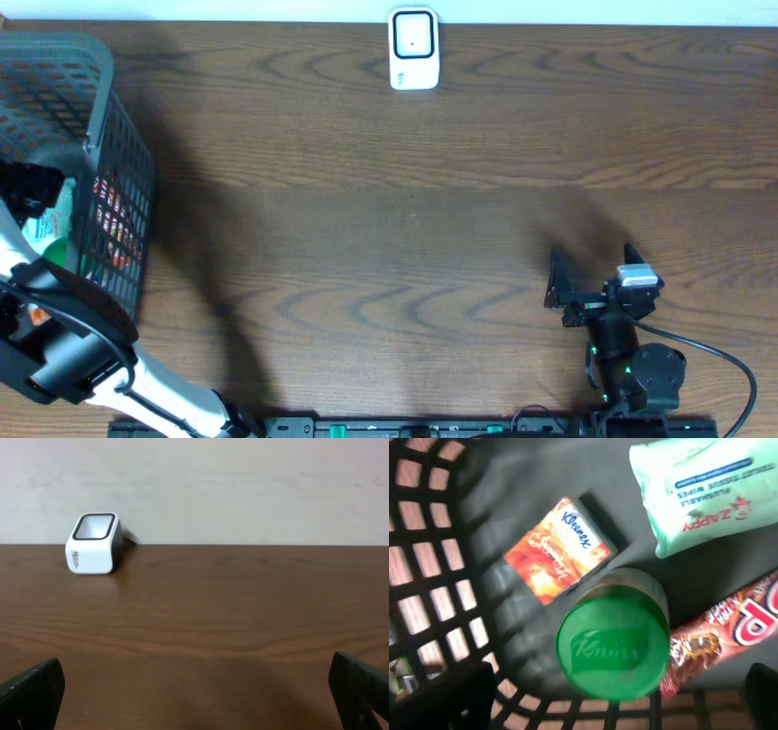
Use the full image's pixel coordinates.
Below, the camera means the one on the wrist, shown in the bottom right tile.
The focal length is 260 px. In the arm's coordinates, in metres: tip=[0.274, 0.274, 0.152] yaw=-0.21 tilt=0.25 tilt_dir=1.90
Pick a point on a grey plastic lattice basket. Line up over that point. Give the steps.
Grey plastic lattice basket: at (405, 560)
Going straight down, the gripper lands at: (627, 626)
Error right in the picture ≈ -0.157 m
Error up in the picture ≈ 0.027 m
Picture right, in the arm's axes = (cos(yaw), sin(yaw)) = (cos(-0.21), sin(-0.21)) = (0.978, -0.208)
Picture up, in the arm's axes = (-sin(yaw), cos(yaw)) = (0.208, 0.978)
Move = error right × picture right + error up × picture up = -0.157 × (0.978, -0.208) + 0.027 × (0.208, 0.978) = (-0.148, 0.059) m
Goal = tip + move = (0.274, 0.274) + (-0.148, 0.059) = (0.126, 0.333) m
Distance to move = √((-0.148)² + 0.059²) = 0.159 m
Lined up already (within 0.02 m)? 0.159 ≥ 0.02, so no
